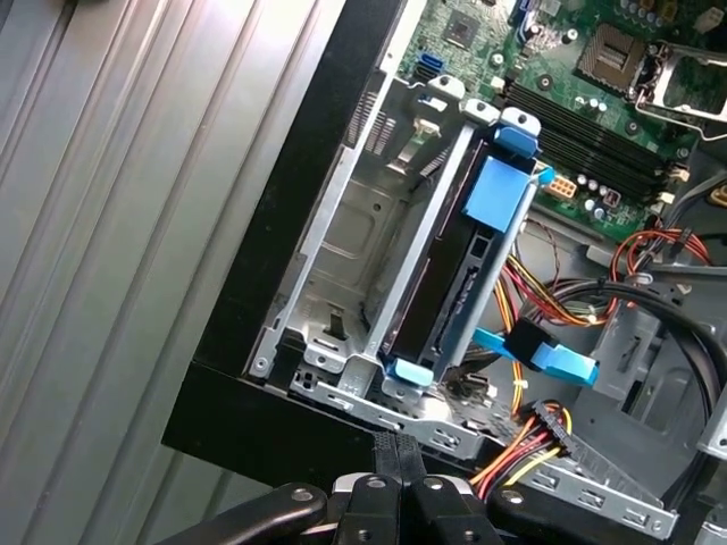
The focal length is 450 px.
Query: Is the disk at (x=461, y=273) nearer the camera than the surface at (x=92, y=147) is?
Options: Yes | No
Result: Yes
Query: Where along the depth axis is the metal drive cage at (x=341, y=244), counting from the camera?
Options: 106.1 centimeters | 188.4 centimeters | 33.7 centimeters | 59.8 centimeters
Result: 33.7 centimeters
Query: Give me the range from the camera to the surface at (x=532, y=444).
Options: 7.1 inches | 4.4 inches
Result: 7.1 inches
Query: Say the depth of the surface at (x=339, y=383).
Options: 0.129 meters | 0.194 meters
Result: 0.194 meters
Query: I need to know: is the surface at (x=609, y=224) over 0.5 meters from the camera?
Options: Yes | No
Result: No
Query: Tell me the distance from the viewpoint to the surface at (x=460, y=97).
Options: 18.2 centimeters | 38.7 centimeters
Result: 18.2 centimeters
